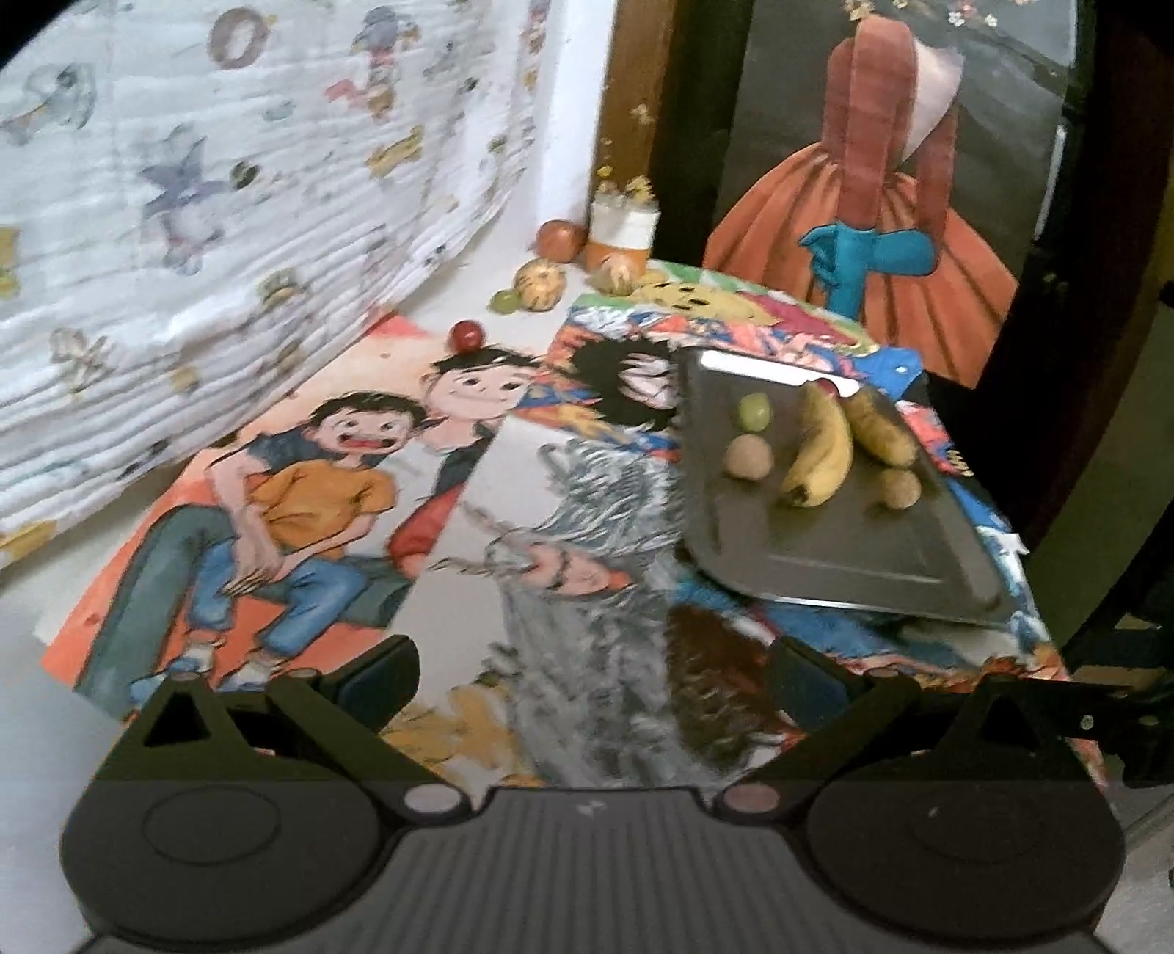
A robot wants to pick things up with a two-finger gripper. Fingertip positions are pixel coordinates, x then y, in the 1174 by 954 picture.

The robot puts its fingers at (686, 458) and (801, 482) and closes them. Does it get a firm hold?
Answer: No

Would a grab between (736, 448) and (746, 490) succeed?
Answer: Yes

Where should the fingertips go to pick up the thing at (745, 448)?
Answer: [[708, 462], [777, 469]]

